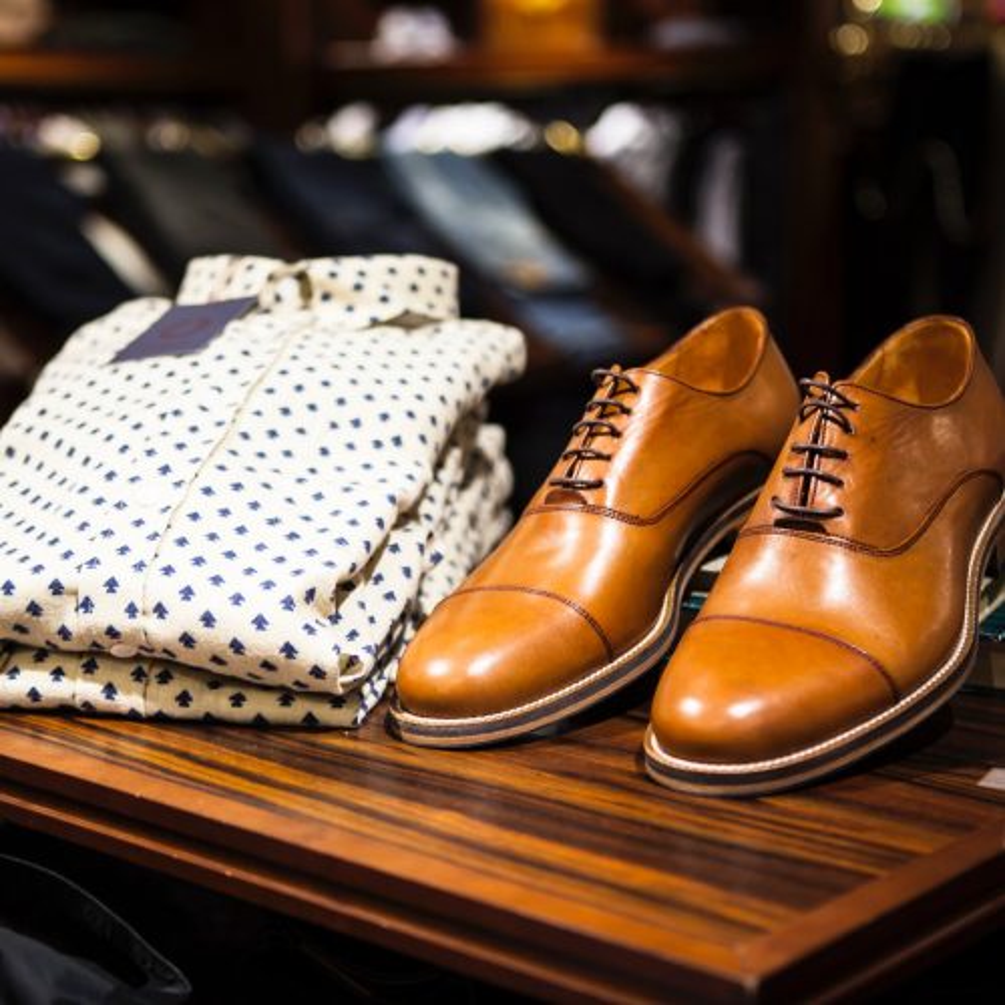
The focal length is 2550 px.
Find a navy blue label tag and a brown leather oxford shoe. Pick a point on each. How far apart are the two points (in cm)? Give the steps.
Navy blue label tag: pixel (185, 328), depth ≈ 134.4 cm
Brown leather oxford shoe: pixel (604, 541), depth ≈ 118.1 cm
Gap in the image plane ≈ 24.0 cm
Depth gap = 134.4 − 118.1 = 16.3 cm
Distance = √(gap in the image plane² + depth gap²) = √(24.0² + 16.3²) = 29.0 cm
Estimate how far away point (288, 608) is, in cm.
116.7
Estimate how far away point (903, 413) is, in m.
1.167
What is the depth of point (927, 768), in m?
1.134
